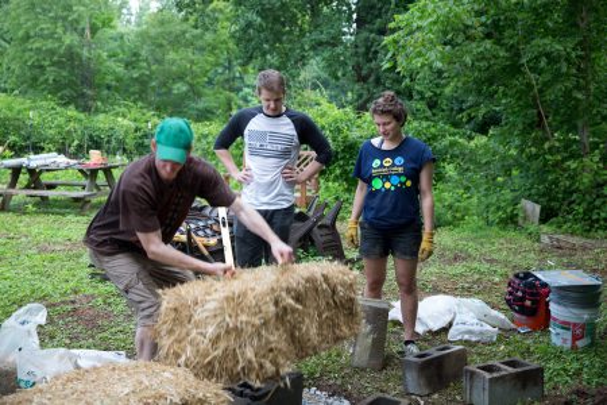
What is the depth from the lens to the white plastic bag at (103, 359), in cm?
391.6
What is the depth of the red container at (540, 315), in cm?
504.3
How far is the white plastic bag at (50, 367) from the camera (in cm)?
354.5
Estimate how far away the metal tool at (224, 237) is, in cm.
358.6
